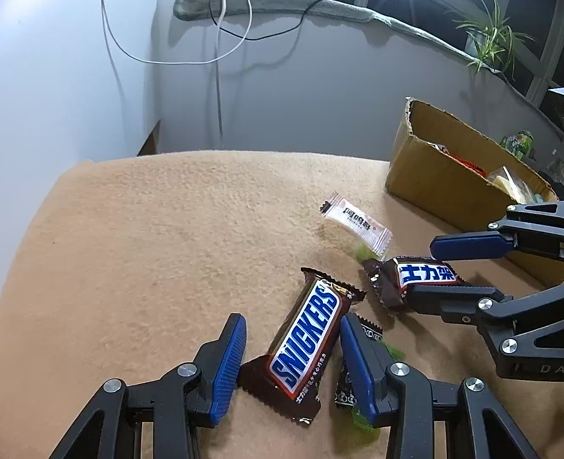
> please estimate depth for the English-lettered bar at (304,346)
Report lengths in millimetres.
The English-lettered bar at (304,346) sits about 106 millimetres away.
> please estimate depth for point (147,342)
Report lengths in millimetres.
It's roughly 112 millimetres from the lens.
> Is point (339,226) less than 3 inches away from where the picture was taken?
no
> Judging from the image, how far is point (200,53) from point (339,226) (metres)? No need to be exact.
Just about 0.54 metres.
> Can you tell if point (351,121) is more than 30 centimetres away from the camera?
yes
